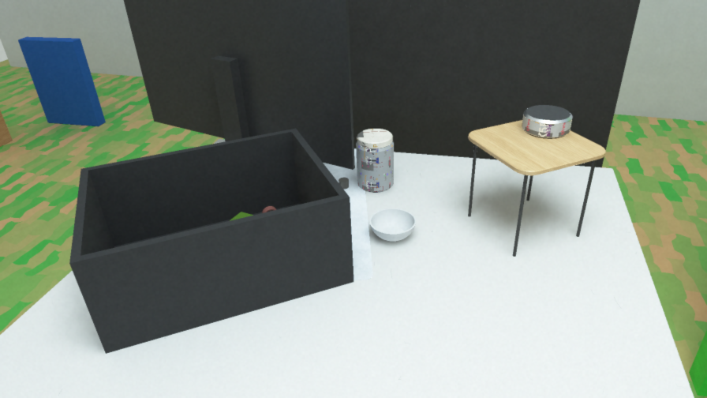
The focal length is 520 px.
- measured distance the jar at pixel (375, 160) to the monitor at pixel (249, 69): 32.9cm
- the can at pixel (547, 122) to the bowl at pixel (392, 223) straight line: 34.3cm
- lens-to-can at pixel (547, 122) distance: 92.6cm
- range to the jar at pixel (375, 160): 111.1cm
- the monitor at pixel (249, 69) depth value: 110.8cm
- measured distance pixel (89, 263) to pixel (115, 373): 17.0cm
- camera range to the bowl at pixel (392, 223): 103.7cm
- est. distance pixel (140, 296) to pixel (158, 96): 70.3cm
